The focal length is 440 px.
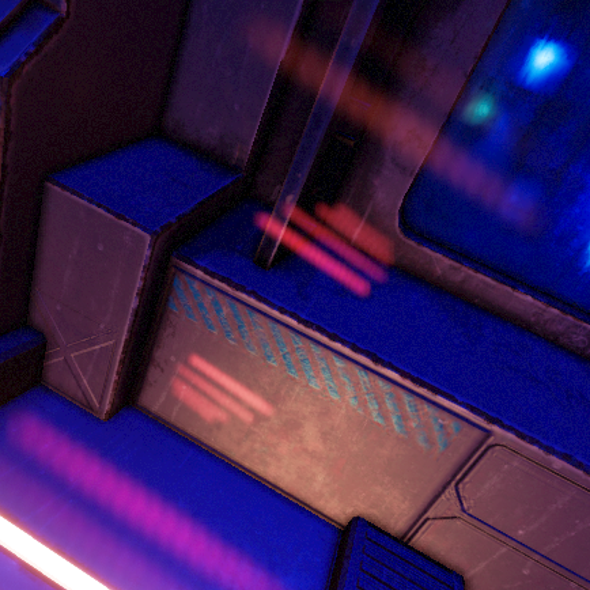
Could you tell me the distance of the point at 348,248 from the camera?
1744 millimetres

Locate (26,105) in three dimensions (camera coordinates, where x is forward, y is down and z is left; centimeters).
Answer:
(112, -49, 70)

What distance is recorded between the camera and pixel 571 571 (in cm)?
132

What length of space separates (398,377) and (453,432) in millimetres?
233

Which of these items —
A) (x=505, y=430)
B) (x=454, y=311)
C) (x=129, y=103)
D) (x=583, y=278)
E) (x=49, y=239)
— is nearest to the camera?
(x=505, y=430)

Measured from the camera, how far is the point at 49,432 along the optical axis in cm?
137

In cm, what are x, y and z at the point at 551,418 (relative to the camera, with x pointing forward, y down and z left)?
(134, 38, -77)

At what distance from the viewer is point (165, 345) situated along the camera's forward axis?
1.50m

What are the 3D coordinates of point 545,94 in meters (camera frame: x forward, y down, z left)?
(1.63, -0.68, -0.86)

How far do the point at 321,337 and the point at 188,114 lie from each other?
101cm

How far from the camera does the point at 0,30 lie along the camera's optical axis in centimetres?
108

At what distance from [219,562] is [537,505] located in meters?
0.96

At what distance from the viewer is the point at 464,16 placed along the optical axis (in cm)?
148

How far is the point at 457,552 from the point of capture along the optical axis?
4.62 ft

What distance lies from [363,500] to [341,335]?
1.97ft

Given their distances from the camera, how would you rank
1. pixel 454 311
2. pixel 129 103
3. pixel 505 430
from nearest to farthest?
1. pixel 505 430
2. pixel 129 103
3. pixel 454 311

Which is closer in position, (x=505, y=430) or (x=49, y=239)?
(x=505, y=430)

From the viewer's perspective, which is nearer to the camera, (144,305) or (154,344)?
(144,305)

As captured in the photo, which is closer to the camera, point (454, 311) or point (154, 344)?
point (154, 344)

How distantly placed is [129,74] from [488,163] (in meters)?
1.31

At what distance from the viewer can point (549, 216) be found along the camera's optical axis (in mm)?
1721

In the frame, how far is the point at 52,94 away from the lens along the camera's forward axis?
1.19 m

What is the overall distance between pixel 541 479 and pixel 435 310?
61 cm
